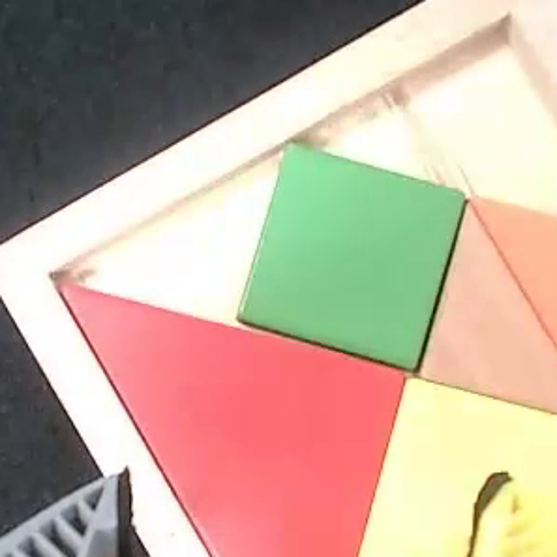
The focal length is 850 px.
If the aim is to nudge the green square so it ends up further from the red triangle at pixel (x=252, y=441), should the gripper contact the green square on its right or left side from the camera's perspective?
Left.
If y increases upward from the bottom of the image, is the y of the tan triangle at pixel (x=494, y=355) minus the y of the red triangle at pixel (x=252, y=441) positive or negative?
Positive.
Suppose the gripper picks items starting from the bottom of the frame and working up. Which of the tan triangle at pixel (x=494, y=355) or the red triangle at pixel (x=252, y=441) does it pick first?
The red triangle.
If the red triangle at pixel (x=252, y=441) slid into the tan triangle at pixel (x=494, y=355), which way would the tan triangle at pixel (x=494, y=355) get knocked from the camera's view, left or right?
Right.
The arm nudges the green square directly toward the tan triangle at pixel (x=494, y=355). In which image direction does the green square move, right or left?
Right.
